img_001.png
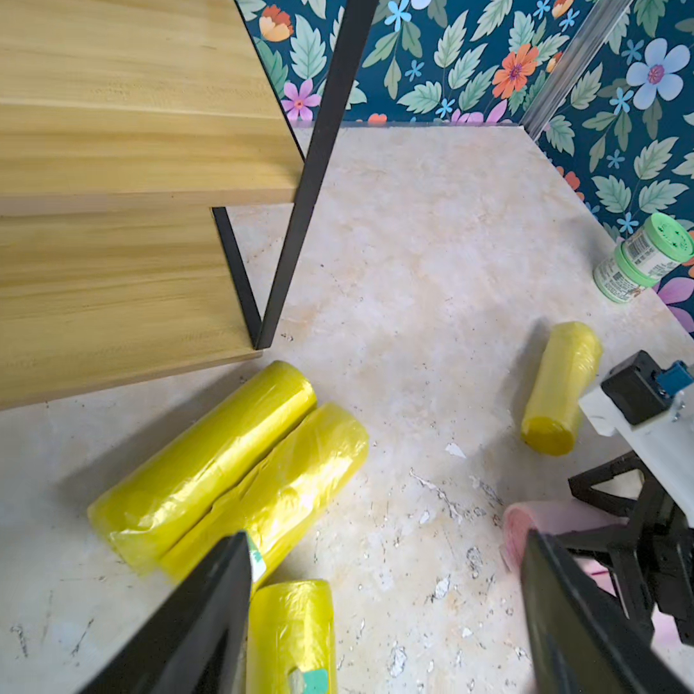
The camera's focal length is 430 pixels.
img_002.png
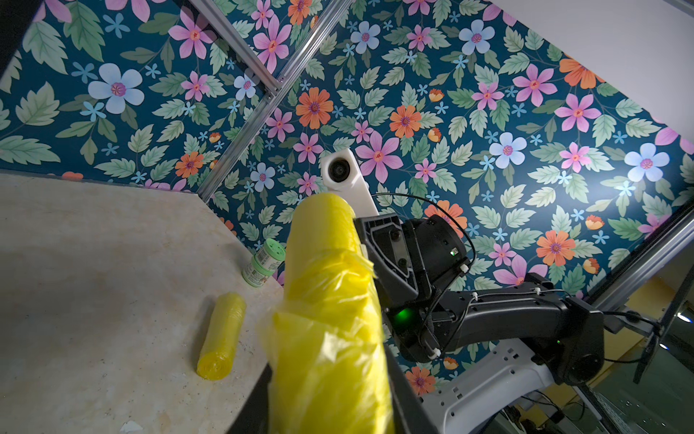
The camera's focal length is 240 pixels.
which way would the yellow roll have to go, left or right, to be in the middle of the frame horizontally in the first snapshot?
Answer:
right
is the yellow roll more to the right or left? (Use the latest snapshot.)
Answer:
left
